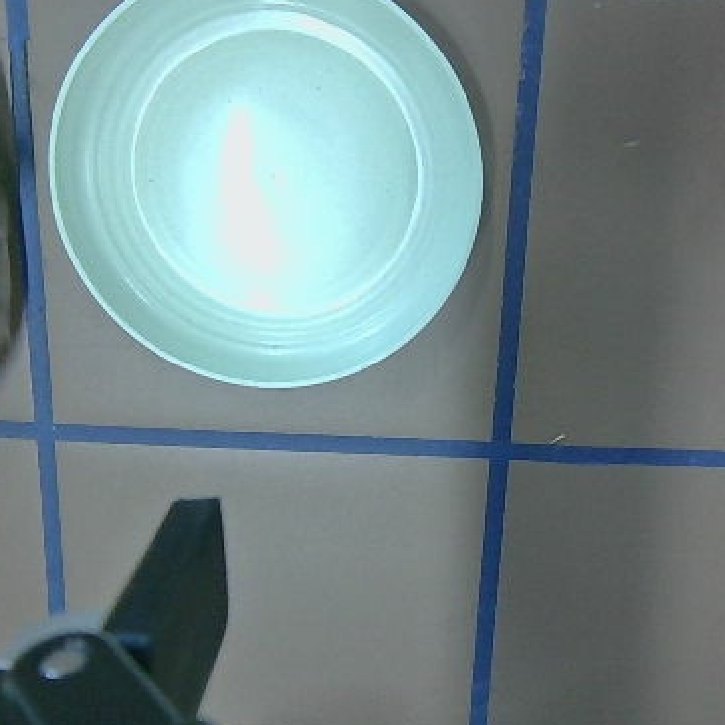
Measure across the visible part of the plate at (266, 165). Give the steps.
Physical size ≈ 19.6 cm
Edges: (70, 73), (462, 269)
Size in pixels = √((462 − 70)² + (269 − 73)²) = 438 px
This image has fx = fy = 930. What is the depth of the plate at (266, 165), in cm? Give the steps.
Depth = focal length × physical size / size in pixels = 930 × 19.6 / 438 = 41.6 cm
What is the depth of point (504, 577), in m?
0.51
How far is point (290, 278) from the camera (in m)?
0.45
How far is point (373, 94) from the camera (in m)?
0.43
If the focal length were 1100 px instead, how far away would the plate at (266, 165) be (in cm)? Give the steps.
Depth = focal length × physical size / size in pixels = 1100 × 19.6 / 438 = 49.2 cm
